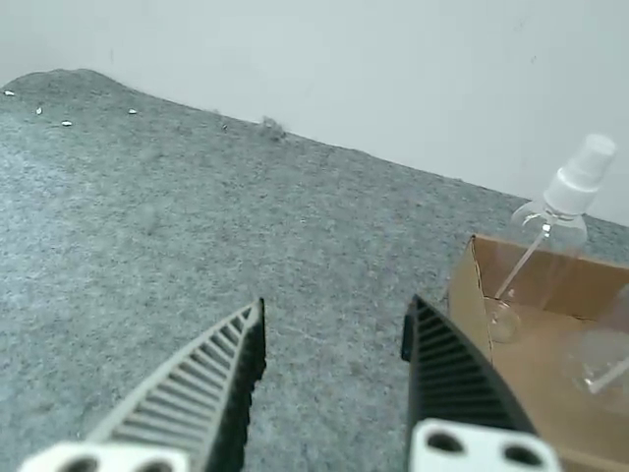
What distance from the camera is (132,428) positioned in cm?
8.1

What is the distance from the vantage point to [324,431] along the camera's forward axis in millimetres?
255

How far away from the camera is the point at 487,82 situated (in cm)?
49.5

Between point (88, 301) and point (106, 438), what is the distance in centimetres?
27.2

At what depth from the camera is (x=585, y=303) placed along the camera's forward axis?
0.334 m

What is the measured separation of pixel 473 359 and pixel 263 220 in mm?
341

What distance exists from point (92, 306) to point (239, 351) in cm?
25.3

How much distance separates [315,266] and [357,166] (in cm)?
20.5

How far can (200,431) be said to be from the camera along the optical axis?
0.082 m

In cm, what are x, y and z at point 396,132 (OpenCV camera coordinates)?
(10.6, -13.5, 56.3)

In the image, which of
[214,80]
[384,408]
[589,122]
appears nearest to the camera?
[384,408]

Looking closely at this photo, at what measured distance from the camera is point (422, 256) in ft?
1.348

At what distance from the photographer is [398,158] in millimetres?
580

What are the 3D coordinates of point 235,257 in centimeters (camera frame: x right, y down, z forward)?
(-6.6, 1.6, 37.8)

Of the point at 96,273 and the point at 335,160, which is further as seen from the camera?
the point at 335,160

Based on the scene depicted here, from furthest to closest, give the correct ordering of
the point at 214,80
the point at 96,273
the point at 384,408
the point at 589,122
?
the point at 214,80 > the point at 589,122 > the point at 96,273 > the point at 384,408

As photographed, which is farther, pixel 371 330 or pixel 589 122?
pixel 589 122

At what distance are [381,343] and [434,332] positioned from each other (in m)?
0.208

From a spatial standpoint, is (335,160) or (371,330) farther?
(335,160)

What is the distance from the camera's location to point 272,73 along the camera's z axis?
58.3 cm

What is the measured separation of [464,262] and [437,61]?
0.263 meters

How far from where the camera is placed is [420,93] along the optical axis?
52.8cm

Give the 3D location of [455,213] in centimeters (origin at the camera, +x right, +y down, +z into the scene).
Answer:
(15.4, -2.7, 48.0)
